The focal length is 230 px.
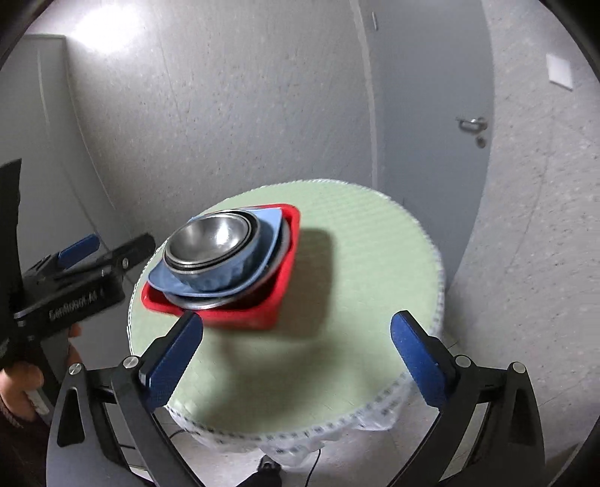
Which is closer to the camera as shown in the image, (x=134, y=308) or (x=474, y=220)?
(x=134, y=308)

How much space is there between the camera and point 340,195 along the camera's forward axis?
20.17 inches

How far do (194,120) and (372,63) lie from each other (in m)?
1.14

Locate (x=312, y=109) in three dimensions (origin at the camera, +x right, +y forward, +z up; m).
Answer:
(0.099, 1.235, 0.819)

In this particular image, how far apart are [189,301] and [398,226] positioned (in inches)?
14.21

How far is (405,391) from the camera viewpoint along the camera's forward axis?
0.22 meters

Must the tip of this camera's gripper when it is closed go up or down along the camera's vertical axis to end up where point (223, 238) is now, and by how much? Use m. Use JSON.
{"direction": "up", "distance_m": 0.045}

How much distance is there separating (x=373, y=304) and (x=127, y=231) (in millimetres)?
1755

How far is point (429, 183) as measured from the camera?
1062 mm

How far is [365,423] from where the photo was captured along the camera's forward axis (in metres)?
0.20

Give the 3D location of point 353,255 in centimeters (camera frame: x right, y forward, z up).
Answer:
(9.2, 36.8, -1.7)

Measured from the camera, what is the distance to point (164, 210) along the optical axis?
1397mm

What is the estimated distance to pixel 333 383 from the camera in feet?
0.73

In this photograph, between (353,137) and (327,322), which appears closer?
(327,322)

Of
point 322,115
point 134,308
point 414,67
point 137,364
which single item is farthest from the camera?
point 322,115

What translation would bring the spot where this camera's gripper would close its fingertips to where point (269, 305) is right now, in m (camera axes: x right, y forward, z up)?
(-0.029, 0.104, -0.026)

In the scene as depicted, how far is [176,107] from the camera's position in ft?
3.40

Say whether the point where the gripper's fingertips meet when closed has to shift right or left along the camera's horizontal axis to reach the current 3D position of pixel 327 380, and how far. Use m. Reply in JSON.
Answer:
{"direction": "right", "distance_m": 0.034}

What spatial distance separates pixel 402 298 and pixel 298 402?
190 mm

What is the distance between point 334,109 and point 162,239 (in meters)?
1.50

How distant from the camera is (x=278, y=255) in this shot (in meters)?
0.28

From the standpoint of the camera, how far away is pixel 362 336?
260mm

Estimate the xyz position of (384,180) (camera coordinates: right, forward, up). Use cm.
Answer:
(64.5, 155.4, 46.6)

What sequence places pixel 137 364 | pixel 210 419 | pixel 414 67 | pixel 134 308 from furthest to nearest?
pixel 414 67 → pixel 134 308 → pixel 210 419 → pixel 137 364

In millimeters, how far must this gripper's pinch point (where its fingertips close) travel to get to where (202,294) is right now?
157

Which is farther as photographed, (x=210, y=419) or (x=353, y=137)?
(x=353, y=137)

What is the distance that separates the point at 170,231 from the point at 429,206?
5.566ft
